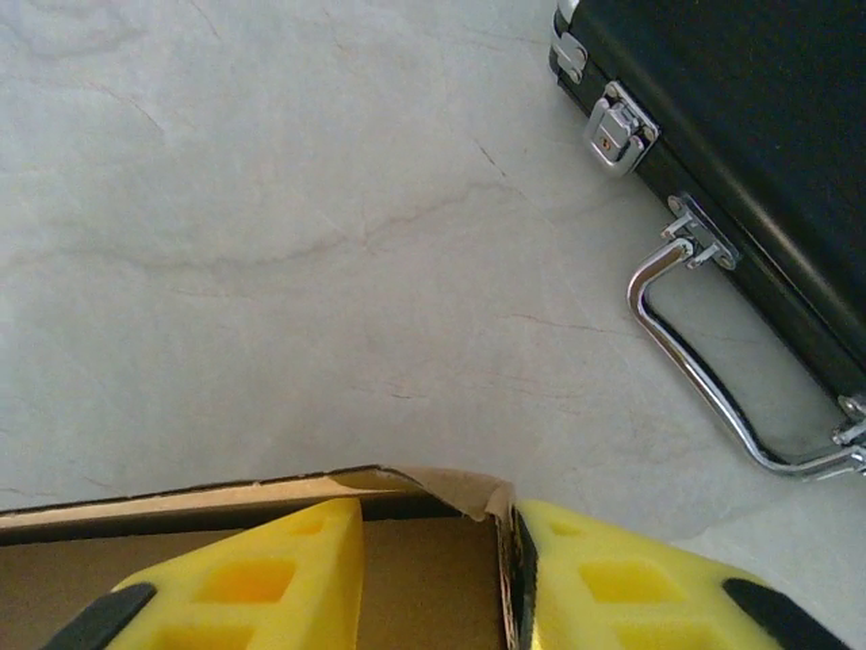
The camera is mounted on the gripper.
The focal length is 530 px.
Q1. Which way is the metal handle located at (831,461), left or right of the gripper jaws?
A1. right

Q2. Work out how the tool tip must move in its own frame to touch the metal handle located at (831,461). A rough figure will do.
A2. right 146 mm, then down 56 mm, then forward 84 mm

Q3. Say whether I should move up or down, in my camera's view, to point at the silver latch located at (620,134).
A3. up

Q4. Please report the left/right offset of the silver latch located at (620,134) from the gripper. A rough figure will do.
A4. right 69 mm

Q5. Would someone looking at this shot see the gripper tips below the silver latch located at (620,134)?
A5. yes

